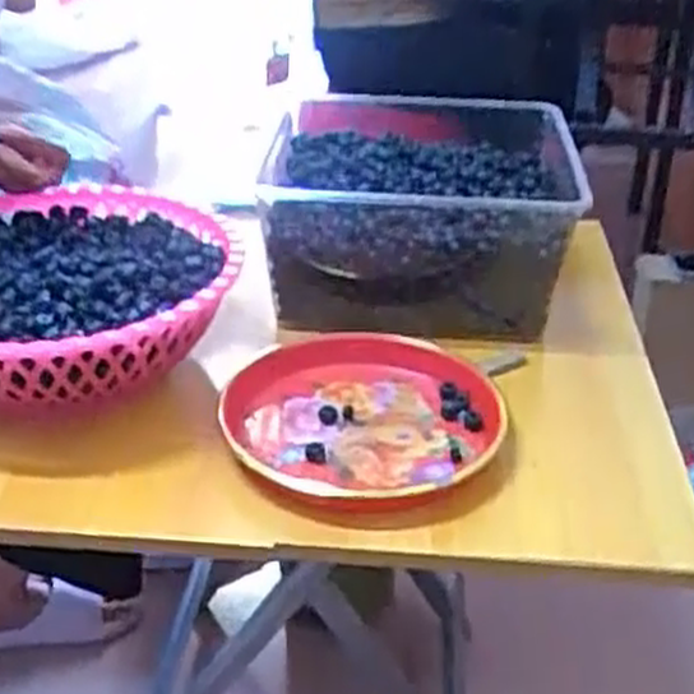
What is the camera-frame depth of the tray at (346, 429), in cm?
79.6
